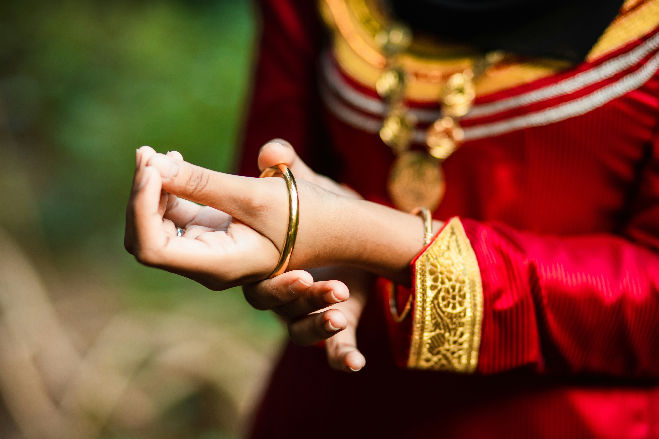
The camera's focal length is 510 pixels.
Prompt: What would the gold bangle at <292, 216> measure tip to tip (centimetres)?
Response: 6.2 centimeters

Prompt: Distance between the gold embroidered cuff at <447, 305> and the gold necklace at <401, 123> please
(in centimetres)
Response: 18.1 centimeters

